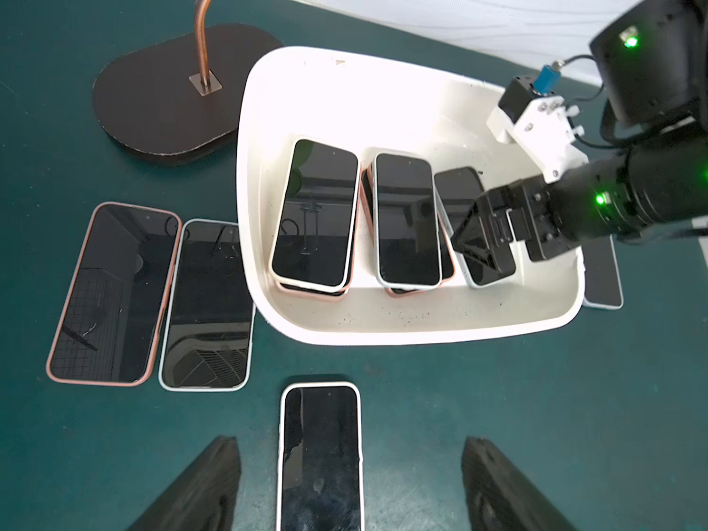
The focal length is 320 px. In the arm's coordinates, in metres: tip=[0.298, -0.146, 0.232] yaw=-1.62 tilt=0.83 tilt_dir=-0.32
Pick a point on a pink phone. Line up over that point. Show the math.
Pink phone: at (105, 339)
Going straight down, the gripper lands at: (285, 410)
Gap right in the image ≈ -0.155 m
Gap up in the image ≈ 0.055 m
Image right, in the arm's axes = (cos(yaw), sin(yaw)) = (cos(-1.62), sin(-1.62)) = (-0.049, -0.999)
Image up, in the arm's axes = (-sin(yaw), cos(yaw)) = (0.999, -0.049)
Move = gap right * image right + gap up * image up = -0.155 * (-0.049, -0.999) + 0.055 * (0.999, -0.049) = (0.063, 0.152) m
Goal = tip + move = (0.298, -0.146) + (0.063, 0.152) = (0.361, 0.006) m
Length of the move = sqrt(0.063^2 + 0.152^2) = 0.165 m
Lined up already (within 0.02 m)? 0.165 >= 0.02, so no
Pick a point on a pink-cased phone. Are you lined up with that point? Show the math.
Pink-cased phone: at (152, 351)
Going straight down, the gripper lands at: (285, 410)
Gap right in the image ≈ -0.117 m
Gap up in the image ≈ 0.047 m
Image right, in the arm's axes = (cos(yaw), sin(yaw)) = (cos(-1.62), sin(-1.62)) = (-0.049, -0.999)
Image up, in the arm's axes = (-sin(yaw), cos(yaw)) = (0.999, -0.049)
Move = gap right * image right + gap up * image up = -0.117 * (-0.049, -0.999) + 0.047 * (0.999, -0.049) = (0.053, 0.115) m
Goal = tip + move = (0.298, -0.146) + (0.053, 0.115) = (0.351, -0.031) m
Length of the move = sqrt(0.053^2 + 0.115^2) = 0.127 m
Lined up (within 0.02 m)? 0.127 >= 0.02, so no
